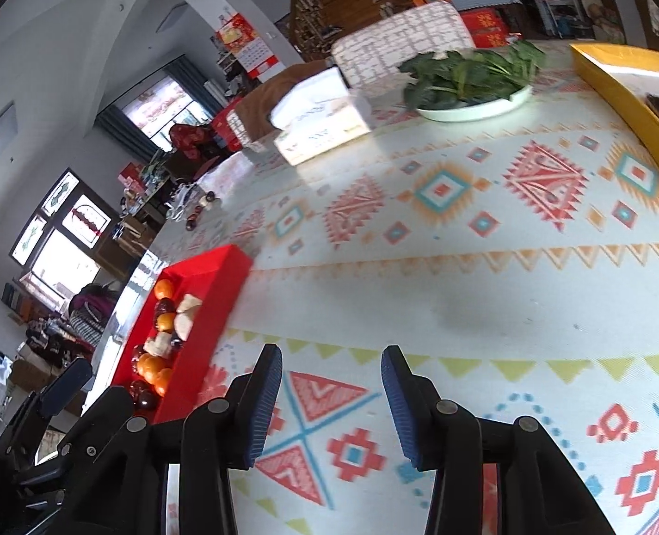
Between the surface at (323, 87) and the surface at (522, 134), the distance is 27.7 cm.
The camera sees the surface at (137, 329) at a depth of 38.5 cm.
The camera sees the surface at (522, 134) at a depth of 20.4 cm.
